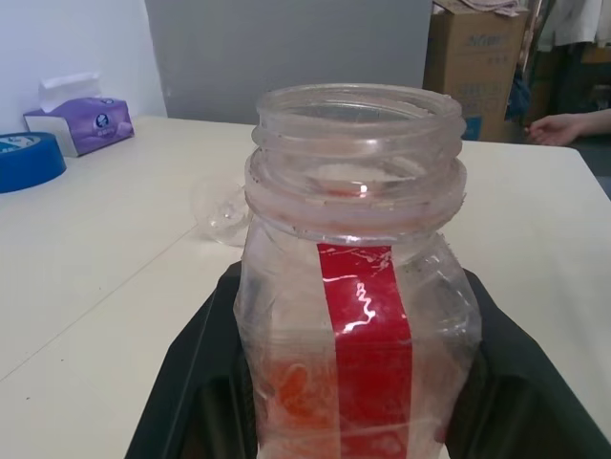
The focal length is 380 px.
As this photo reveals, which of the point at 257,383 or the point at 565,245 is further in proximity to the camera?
the point at 565,245

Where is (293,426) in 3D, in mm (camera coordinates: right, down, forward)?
(-2, 34, 64)

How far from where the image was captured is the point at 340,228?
0.062 m

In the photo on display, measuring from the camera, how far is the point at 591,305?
0.253 meters

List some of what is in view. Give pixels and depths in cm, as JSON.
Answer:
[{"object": "open bottle", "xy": [358, 288], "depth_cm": 6.1}]

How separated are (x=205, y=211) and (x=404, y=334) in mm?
300

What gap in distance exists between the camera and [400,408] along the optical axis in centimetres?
6.2

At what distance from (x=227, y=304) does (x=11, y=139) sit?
596 mm

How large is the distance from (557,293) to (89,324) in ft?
1.079

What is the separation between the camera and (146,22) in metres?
0.739

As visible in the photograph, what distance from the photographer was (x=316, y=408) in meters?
0.062

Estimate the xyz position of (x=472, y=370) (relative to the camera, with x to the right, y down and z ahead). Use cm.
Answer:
(2.8, 2.3, 6.3)

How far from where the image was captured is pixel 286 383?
61 millimetres

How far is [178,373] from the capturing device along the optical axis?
0.196 feet

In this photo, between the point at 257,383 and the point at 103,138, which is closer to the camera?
the point at 257,383

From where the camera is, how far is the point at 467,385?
0.208ft

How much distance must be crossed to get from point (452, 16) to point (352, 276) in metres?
1.158

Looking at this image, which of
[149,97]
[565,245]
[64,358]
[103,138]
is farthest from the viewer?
[149,97]
